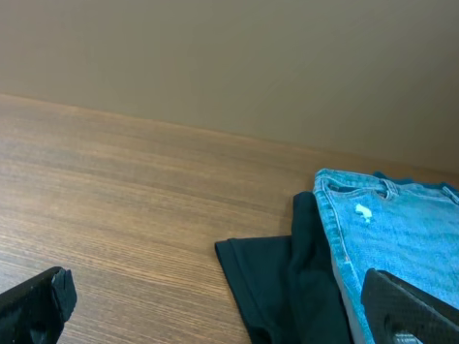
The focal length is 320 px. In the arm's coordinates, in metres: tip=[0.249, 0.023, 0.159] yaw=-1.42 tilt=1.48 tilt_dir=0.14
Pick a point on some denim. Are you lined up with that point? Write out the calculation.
Denim: at (448, 242)
Spot straight below the gripper: below the picture
Offset right in the picture ≈ 0.263 m
Offset up in the picture ≈ 0.185 m
Picture right, in the arm's axes = (cos(yaw), sin(yaw)) = (cos(-1.42), sin(-1.42)) = (0.150, -0.989)
Picture up, in the arm's axes = (-sin(yaw), cos(yaw)) = (0.989, 0.150)
Move = offset right × picture right + offset up × picture up = 0.263 × (0.150, -0.989) + 0.185 × (0.989, 0.150) = (0.222, -0.232) m
New position = tip + move = (0.249, 0.023) + (0.222, -0.232) = (0.471, -0.209) m
Length of the move = √(0.222² + (-0.232)²) = 0.321 m
Lined up (within 0.02 m)? 0.321 ≥ 0.02, so no
